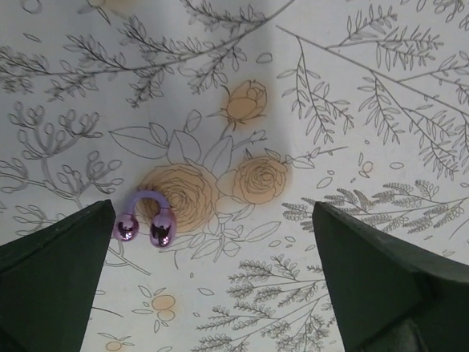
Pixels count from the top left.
Determine the left-right offset of the purple earbud from the fingertips. [m] Roughly is fine. Answer: left by 0.02 m
